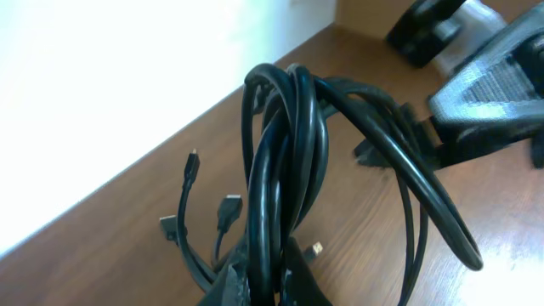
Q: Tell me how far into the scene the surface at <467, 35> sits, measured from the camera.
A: It's roughly 20.2 cm from the lens.
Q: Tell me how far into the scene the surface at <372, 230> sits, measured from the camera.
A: It's roughly 44.0 cm from the lens.
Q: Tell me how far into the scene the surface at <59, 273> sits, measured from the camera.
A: It's roughly 40.8 cm from the lens.
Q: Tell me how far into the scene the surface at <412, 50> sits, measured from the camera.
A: It's roughly 23.0 cm from the lens.
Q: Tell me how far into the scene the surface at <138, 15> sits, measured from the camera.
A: It's roughly 42.2 cm from the lens.
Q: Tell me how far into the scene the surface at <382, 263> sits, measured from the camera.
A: It's roughly 40.7 cm from the lens.
